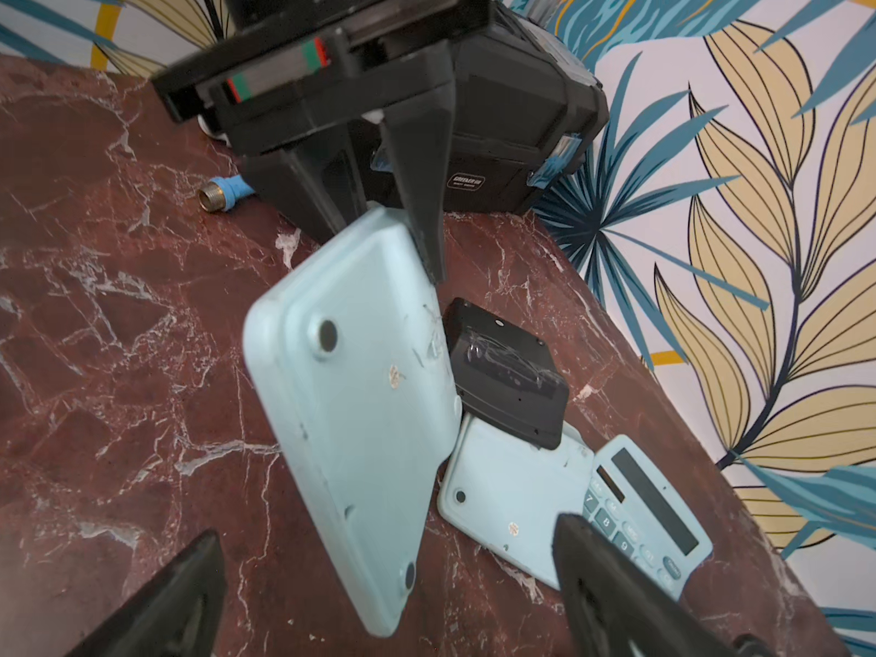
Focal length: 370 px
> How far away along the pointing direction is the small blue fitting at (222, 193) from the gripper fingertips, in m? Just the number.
0.281
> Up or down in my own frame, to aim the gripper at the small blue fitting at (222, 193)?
up
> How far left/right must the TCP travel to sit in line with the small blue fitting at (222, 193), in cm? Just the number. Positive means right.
-15.4
